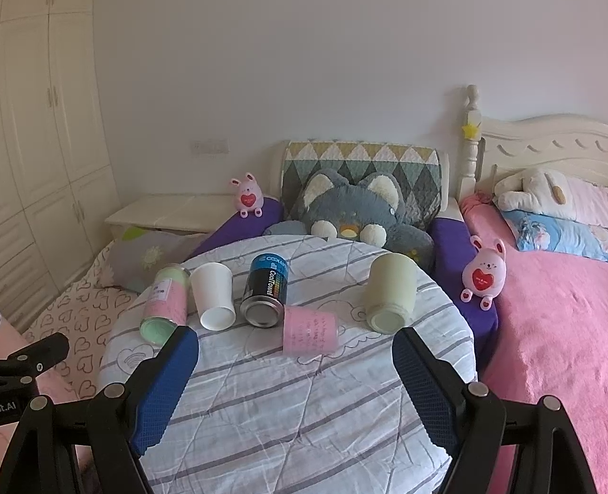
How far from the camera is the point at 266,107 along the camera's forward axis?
4.206 feet

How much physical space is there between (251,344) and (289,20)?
1326 mm

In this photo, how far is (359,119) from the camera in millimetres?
1189

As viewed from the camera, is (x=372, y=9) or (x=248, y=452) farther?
(x=372, y=9)

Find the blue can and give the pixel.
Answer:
(265, 297)

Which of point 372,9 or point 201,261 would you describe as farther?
point 372,9

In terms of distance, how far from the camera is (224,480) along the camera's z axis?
21.2cm

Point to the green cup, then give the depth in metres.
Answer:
(390, 292), 0.376 metres

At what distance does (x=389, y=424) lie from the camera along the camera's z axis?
10.39 inches

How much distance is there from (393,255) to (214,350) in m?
0.289

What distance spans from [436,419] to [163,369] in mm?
88

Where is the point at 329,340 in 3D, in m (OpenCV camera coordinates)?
(0.032, 0.112, 0.340)

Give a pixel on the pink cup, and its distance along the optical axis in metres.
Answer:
[309,327], 0.339 metres

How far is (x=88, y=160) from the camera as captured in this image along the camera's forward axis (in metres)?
1.545

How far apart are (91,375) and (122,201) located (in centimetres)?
150.3

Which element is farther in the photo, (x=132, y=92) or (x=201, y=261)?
(x=132, y=92)

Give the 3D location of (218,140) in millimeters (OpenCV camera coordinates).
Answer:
(-448, -568, 1440)

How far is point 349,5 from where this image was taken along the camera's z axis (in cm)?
92.7

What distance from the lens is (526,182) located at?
3.009ft

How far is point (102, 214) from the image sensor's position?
1737 mm
